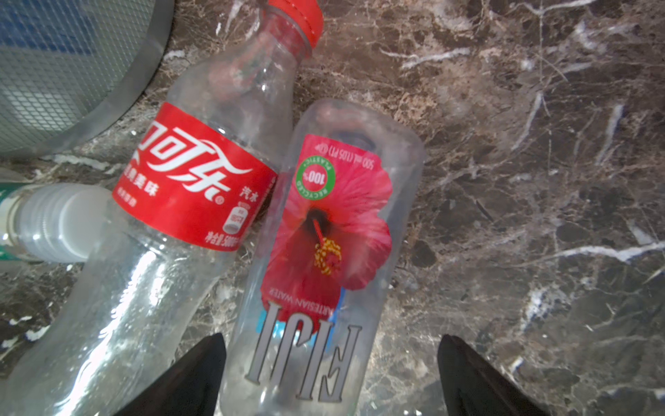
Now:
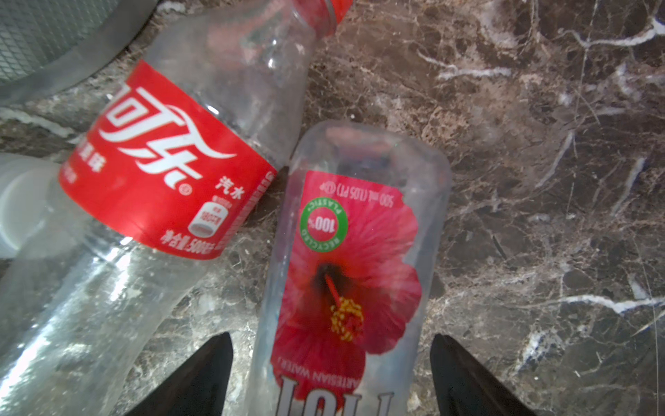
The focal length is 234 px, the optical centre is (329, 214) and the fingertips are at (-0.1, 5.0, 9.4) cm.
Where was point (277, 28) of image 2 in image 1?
[264, 59]
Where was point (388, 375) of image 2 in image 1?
[359, 312]
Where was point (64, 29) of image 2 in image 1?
[97, 86]
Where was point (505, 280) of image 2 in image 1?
[495, 241]
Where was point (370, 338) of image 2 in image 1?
[346, 275]
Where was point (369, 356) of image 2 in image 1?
[343, 290]
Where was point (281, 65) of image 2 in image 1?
[271, 88]
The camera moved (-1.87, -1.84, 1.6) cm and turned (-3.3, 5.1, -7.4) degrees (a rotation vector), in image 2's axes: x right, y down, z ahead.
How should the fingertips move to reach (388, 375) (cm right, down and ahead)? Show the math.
Match in image 1: (359, 312)
Lens distortion: small
Corrected for the turn = (359, 312) rotated by (3.3, -5.1, 7.4) degrees = (326, 298)
Shift in y = 298 - 375 = -77 px
Pixels from centre = 298 - 214 = 84 px
Depth = (focal length * move down - pixels from centre * move ahead) / shift = (234 * (-1.84) - 84 * 1.6) / (-77) = (-430.56 - 134.4) / (-77) = -564.96 / (-77) = 7.3 cm
Right of the camera: about 1.9 cm
Down from the camera: about 4.7 cm
Offset = (right, down, depth) - fingertips = (1.9, 4.7, 7.3) - (-0.1, 5.0, 9.4) = (2.0, -0.3, -2.1) cm
Would closing now pinch that exact spot? maybe
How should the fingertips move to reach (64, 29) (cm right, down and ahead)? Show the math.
Match in image 1: (97, 86)
Lens distortion: small, but non-square pixels can throw off triangulation
Depth: about 10.6 cm
Right of the camera: about -12.0 cm
Down from the camera: about -7.9 cm
Offset = (right, down, depth) - fingertips = (-12.0, -7.9, 10.6) - (-0.1, 5.0, 9.4) = (-11.9, -12.9, 1.2) cm
Would closing now pinch that exact spot? no
